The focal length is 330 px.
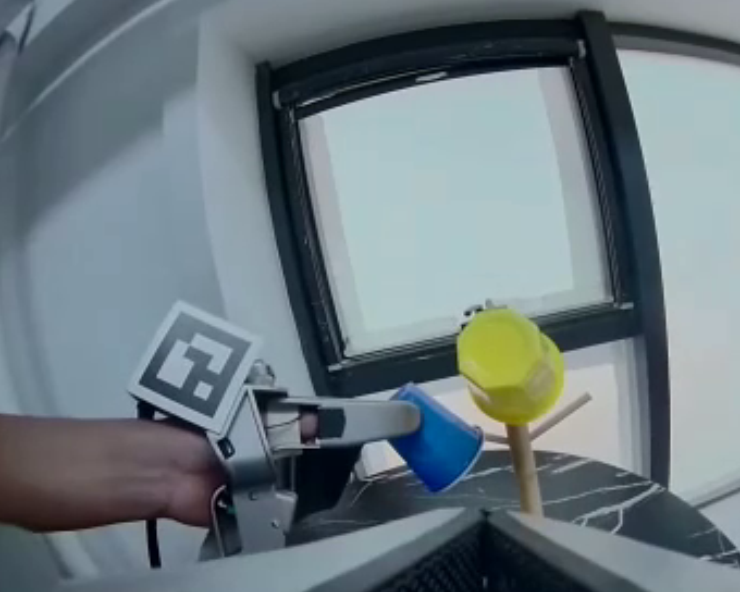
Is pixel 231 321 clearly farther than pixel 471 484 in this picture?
Yes

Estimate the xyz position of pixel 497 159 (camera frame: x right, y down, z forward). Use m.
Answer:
(0.328, -0.390, 0.846)

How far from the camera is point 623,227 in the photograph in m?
0.68

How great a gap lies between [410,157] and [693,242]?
89.0cm

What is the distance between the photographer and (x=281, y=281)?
87.1cm

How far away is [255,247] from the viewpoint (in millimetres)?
789

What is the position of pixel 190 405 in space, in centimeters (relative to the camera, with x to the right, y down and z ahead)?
(-11.2, 6.1, 19.6)

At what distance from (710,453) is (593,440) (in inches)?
20.64

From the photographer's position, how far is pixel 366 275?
3.131 feet

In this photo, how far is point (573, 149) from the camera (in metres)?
0.79

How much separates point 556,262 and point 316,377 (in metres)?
0.73

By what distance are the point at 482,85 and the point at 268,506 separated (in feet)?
3.43

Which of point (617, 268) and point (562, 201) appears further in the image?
point (562, 201)

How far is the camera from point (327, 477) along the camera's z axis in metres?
0.25

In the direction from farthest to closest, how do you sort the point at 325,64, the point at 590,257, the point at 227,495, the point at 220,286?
the point at 325,64
the point at 590,257
the point at 220,286
the point at 227,495

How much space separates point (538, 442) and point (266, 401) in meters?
0.91

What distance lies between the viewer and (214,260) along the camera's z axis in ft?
2.09

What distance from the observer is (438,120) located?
34.54 inches

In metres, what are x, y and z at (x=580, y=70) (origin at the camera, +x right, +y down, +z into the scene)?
(0.514, -0.658, 0.707)

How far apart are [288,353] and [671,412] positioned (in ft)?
3.79

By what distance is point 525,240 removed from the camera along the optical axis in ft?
2.76

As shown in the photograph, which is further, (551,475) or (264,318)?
(264,318)

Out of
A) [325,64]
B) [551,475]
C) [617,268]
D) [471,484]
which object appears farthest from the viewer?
[325,64]
